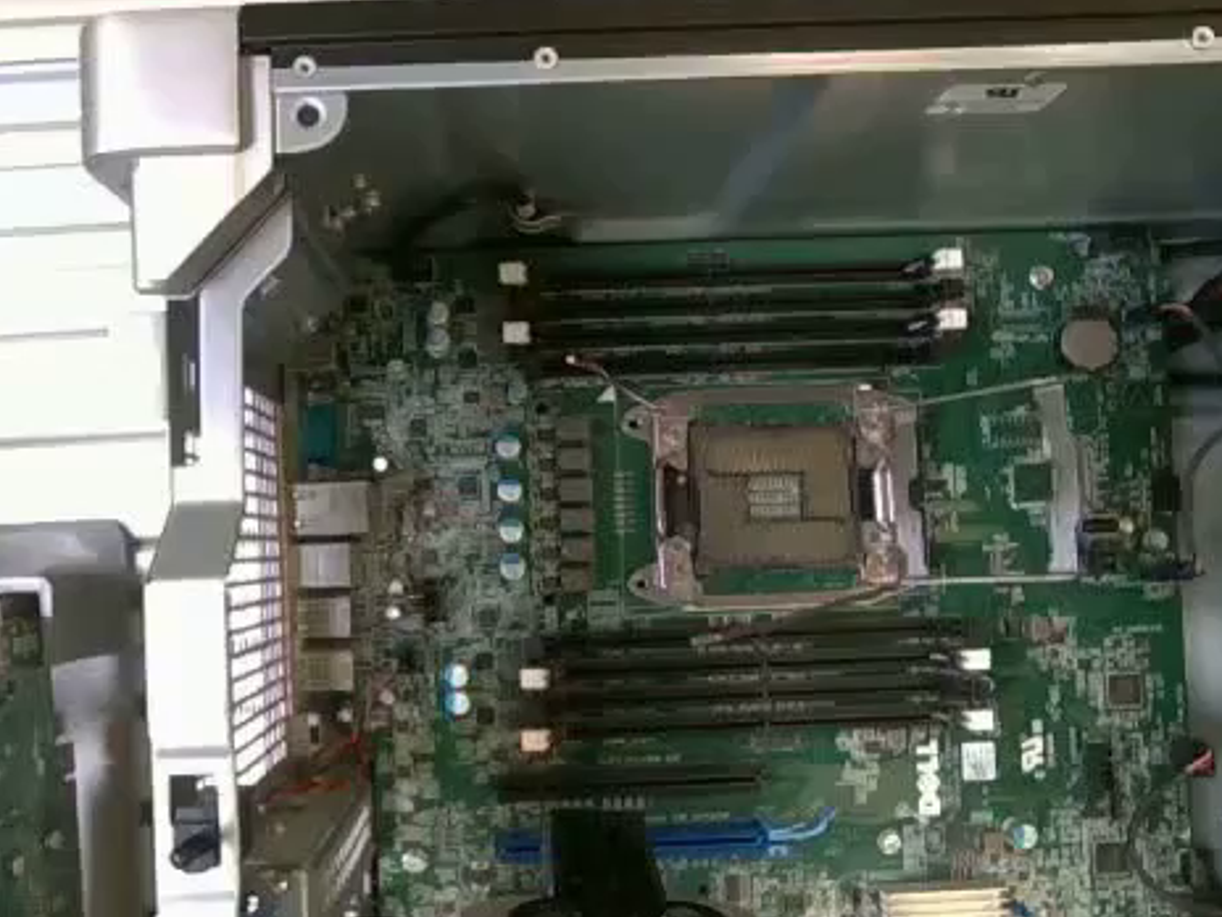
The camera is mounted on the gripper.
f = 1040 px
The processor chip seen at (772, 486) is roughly 5.5 cm across.
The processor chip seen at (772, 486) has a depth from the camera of 36.0 cm.
